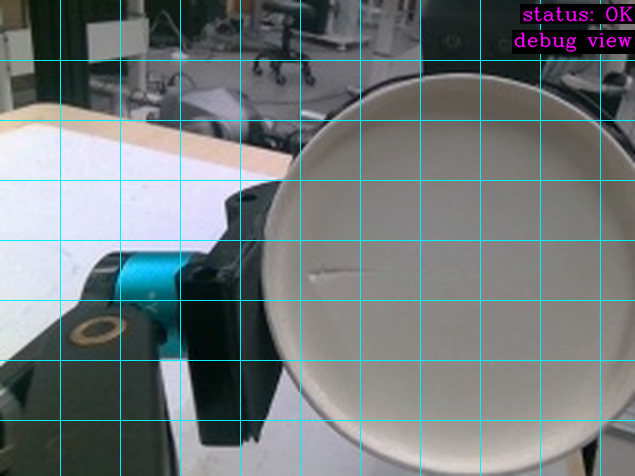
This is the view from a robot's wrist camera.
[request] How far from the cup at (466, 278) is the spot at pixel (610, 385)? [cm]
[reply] The spot at pixel (610, 385) and the cup at (466, 278) are 2.7 centimeters apart.
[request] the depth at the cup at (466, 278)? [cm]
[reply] Relative to the camera, the cup at (466, 278) sits at a depth of 8.7 centimeters.
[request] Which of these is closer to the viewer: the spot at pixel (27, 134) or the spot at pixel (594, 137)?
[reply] Comparing the spot at pixel (27, 134) with the spot at pixel (594, 137), the nearer to the camera is the spot at pixel (594, 137).
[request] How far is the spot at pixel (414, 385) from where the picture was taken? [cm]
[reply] The distance from the camera to the spot at pixel (414, 385) is 8.7 centimeters.
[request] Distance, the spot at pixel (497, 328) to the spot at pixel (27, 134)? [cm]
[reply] The spot at pixel (497, 328) and the spot at pixel (27, 134) sit about 58.1 centimeters from each other.
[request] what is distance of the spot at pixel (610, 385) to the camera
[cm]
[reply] The camera's distance to the spot at pixel (610, 385) comes out to 8.0 centimeters.
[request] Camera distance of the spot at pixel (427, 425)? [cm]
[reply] The spot at pixel (427, 425) appears at a camera distance of 8.6 centimeters.
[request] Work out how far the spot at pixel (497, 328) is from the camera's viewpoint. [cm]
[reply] The spot at pixel (497, 328) has a depth from the camera of 8.5 centimeters.
